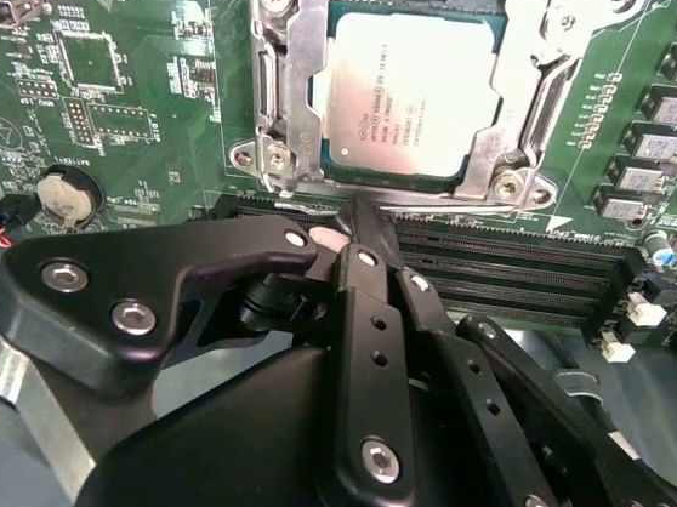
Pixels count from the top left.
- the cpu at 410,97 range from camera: 12.9 centimeters.
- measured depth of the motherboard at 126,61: 14.0 centimeters.
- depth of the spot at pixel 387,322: 9.6 centimeters.
